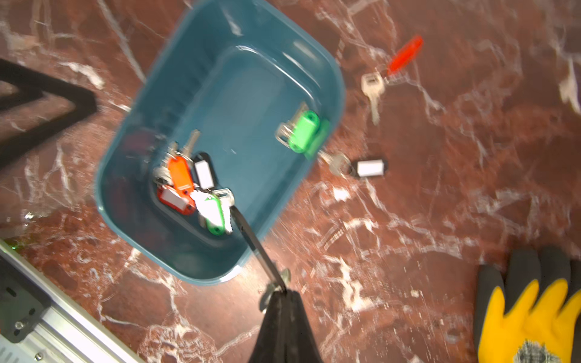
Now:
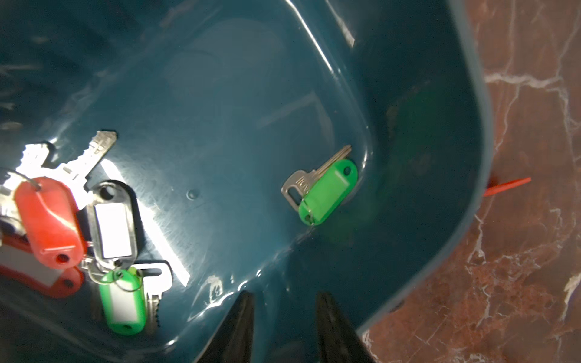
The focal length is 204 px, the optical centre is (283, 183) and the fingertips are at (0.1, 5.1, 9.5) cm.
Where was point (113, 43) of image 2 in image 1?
[192, 92]
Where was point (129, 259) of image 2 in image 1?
[212, 189]
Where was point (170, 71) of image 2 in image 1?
[215, 96]
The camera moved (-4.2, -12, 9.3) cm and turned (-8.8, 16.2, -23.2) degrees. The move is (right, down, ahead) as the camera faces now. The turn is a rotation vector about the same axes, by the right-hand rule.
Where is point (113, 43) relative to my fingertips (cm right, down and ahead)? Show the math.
Same point in image 1: (192, 92)
Lens distortion: small, but non-square pixels can throw off triangulation
Depth by eye ≈ 10.0 cm
Right of the camera ≈ -8.4 cm
Down from the camera ≈ -6.4 cm
From the fingertips = (right, down, depth) − fingertips = (-8.4, -6.4, 10.0) − (0.1, 5.1, 9.5) = (-8.5, -11.5, 0.5) cm
Between the fingers? no
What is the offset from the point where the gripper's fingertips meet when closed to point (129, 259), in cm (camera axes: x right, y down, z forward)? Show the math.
Same point in image 1: (212, 189)
Lens distortion: small
Corrected for the turn = (212, 189) rotated by (8.8, -16.2, 23.2) degrees = (149, 110)
Disparity in y = 110 − 259 = -149 px
Pixels from centre = 110 − 183 = -73 px
Depth = (focal length × move down − pixels from centre × move ahead) / disparity = (204 × (-12) − (-73) × 9.3) / (-149) = (-2448 − (-678.9)) / (-149) = -1769.1 / (-149) = 11.9 cm
Right of the camera ≈ -9.0 cm
Down from the camera ≈ 4.2 cm
From the fingertips = (right, down, depth) − fingertips = (-9.0, 4.2, 11.9) − (0.1, 5.1, 9.5) = (-9.1, -0.9, 2.4) cm
Between the fingers? no
